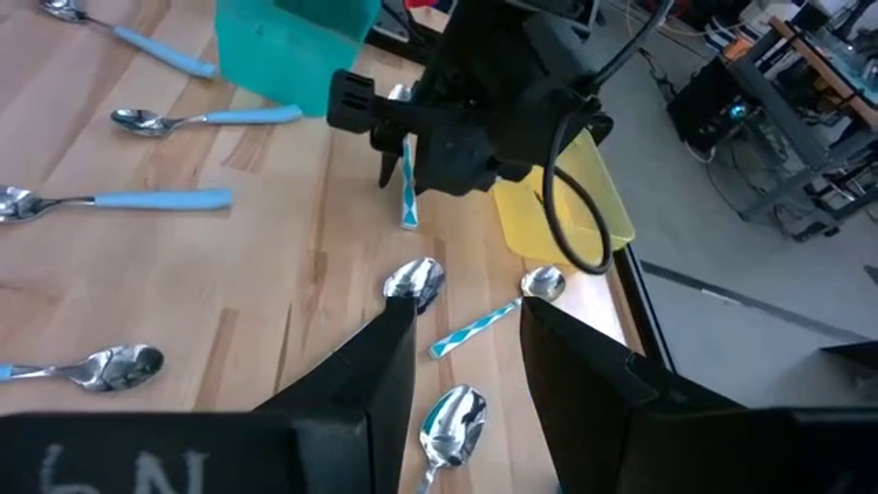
- With pixel x growing to the right, is the gripper's x-coordinate larger or smaller than the blue-handled spoon located at (22, 206)'s in the camera image?
- Larger
- Suppose the gripper grabbed at its current spot and missed the blue-handled spoon located at (22, 206); from the camera's view, was the blue-handled spoon located at (22, 206) to the left or right of the miss?
- Left
